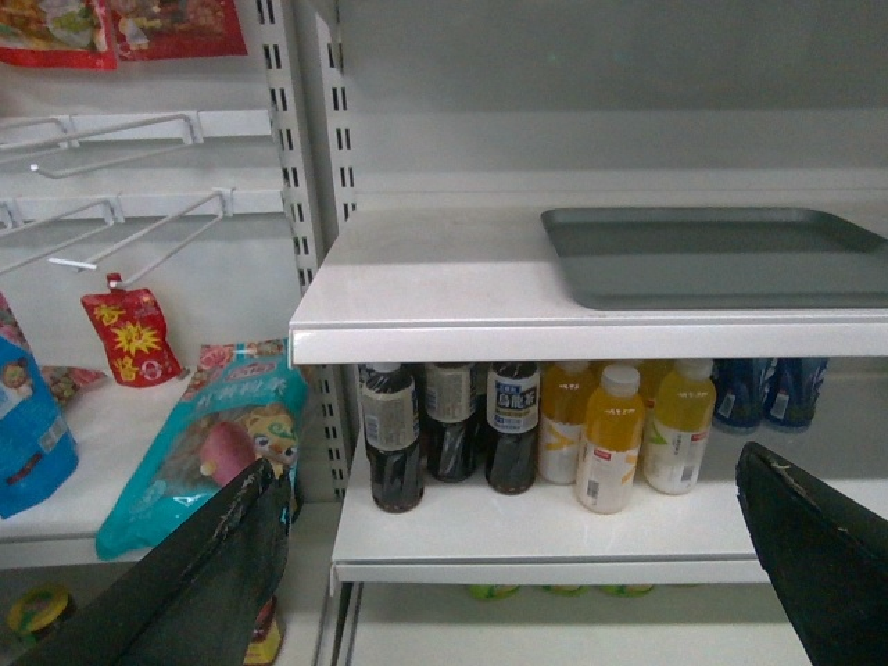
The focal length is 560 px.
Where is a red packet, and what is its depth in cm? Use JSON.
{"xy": [132, 337], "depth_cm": 79.7}
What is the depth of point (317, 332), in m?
0.475
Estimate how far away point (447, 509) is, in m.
0.683
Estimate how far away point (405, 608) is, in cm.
84.7
